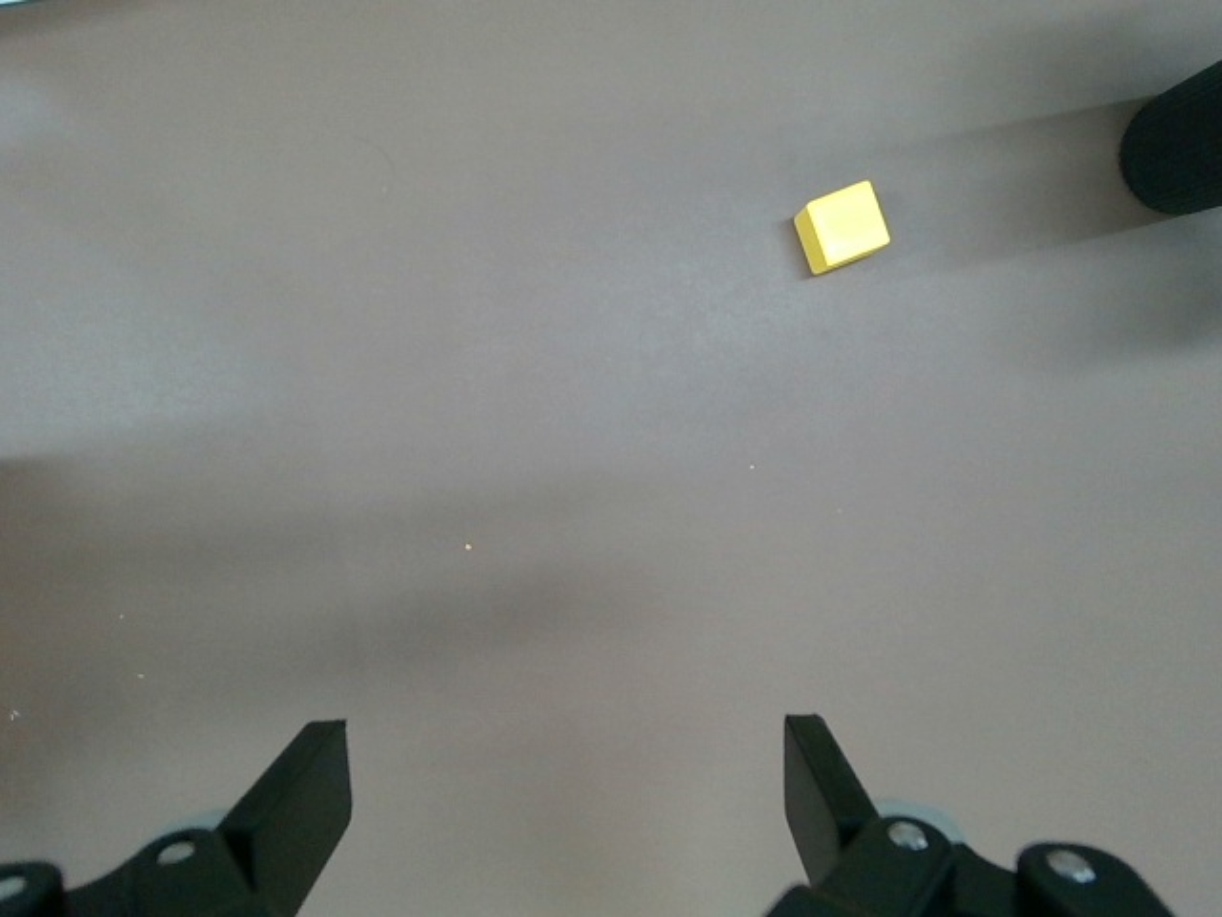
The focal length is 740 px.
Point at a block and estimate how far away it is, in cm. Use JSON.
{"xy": [841, 228], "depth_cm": 54.4}
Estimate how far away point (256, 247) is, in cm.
60.1
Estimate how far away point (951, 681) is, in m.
0.626
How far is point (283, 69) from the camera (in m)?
0.585
